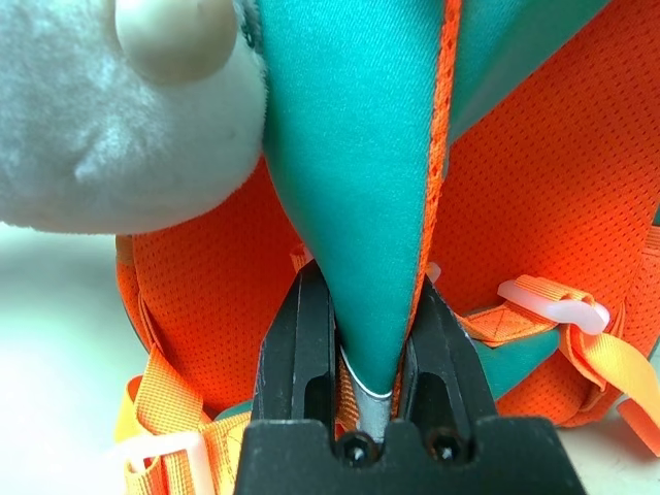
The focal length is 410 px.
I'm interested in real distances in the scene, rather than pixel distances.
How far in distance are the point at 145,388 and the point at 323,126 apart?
0.364 feet

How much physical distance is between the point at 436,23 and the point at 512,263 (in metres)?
0.104

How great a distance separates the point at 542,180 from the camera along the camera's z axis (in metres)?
0.132

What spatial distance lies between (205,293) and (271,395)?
0.248 ft

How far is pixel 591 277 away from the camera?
14.8 centimetres

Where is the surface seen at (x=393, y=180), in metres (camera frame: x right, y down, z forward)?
(0.013, -0.012, 0.072)

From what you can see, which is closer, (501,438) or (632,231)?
(501,438)

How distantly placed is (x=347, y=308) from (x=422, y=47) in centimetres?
5.3

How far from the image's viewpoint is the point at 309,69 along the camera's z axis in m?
0.070

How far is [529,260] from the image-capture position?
5.75 inches

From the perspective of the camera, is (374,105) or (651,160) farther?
(651,160)

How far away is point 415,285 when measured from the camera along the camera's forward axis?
0.266 feet

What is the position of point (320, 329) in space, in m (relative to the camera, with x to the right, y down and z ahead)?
(-0.001, 0.018, 0.086)

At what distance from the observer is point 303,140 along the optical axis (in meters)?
0.076

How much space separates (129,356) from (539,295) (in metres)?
0.220

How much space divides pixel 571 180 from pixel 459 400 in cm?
9.8

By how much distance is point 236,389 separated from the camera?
15.5 centimetres

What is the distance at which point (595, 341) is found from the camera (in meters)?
0.140

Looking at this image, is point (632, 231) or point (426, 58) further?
point (632, 231)

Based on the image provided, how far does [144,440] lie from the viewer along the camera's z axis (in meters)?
0.122

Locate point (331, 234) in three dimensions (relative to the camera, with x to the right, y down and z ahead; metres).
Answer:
(0.002, -0.002, 0.083)
